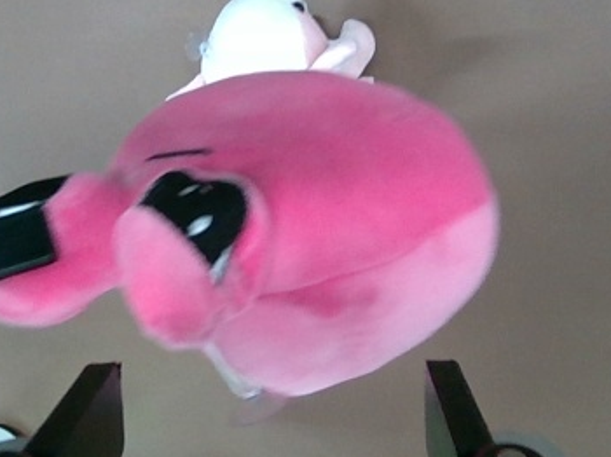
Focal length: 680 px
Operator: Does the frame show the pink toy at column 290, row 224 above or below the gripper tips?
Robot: above
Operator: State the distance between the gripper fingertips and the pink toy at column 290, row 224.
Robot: 0.075 meters
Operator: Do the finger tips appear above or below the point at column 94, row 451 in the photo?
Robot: above
